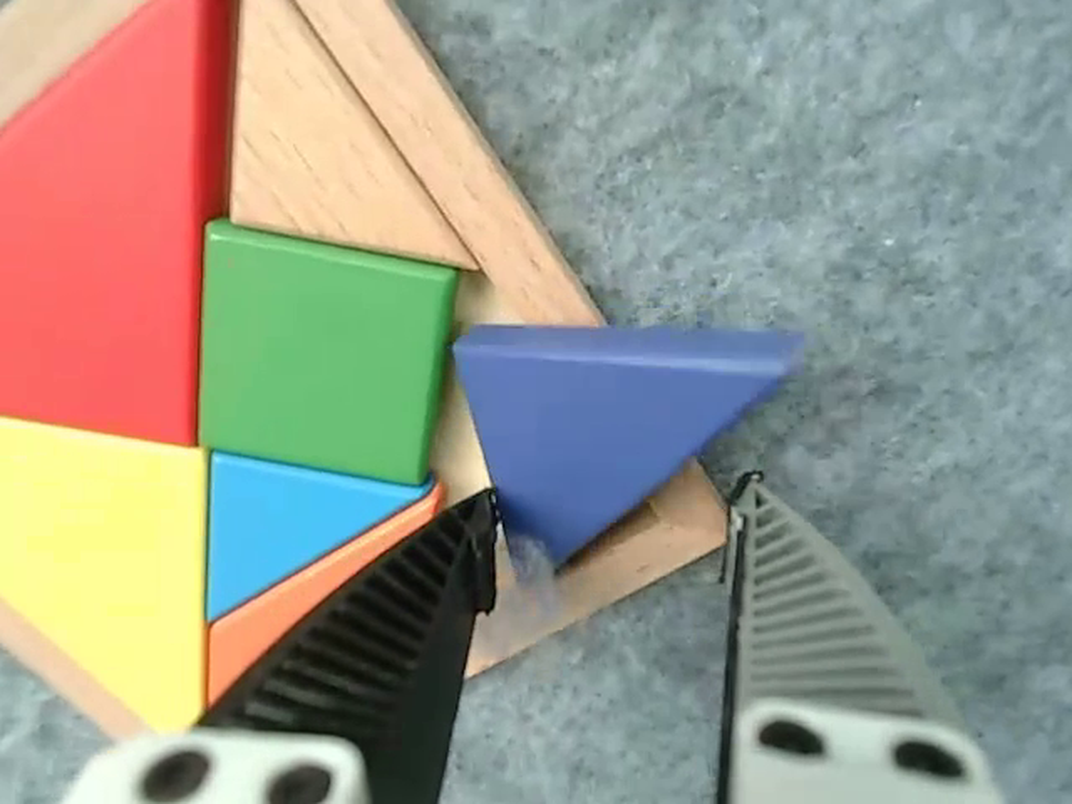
[request] In the camera view, does sliding the yellow triangle seen at (103, 511) toward the green square seen at (325, 335) mean moving it left or right?
[reply] right
[request] In a left-to-right scan of the image, is the yellow triangle seen at (103, 511) met before or after the midpoint?
[reply] before
[request] From the camera's view, which side of the green square seen at (325, 335) faces away from the blue triangle seen at (590, 414), left or right, so a sideways reach there won't hit the blue triangle seen at (590, 414)?
[reply] left
[request] In pixel coordinates where y counts downward from the top row, which of the green square seen at (325, 335) or the yellow triangle seen at (103, 511) has the larger y value?
[reply] the yellow triangle
